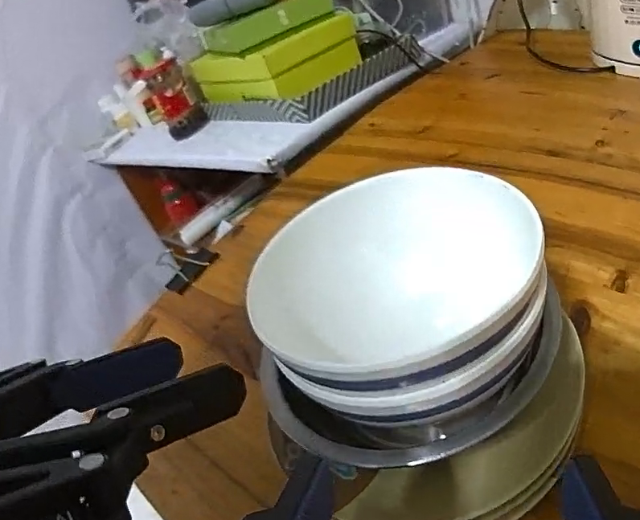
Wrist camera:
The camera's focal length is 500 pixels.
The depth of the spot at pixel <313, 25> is 631 millimeters.
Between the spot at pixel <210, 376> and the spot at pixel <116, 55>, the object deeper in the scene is the spot at pixel <116, 55>.
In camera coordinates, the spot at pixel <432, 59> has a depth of 711 millimeters.
